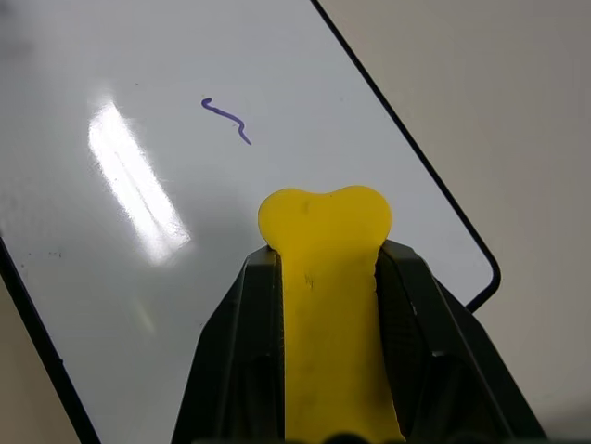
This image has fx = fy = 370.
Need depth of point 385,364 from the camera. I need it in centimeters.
8.3

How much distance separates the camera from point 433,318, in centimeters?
6.7

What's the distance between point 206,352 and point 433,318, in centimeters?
4.1

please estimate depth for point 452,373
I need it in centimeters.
6.2

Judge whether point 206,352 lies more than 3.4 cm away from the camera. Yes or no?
Yes

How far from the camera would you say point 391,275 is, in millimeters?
82

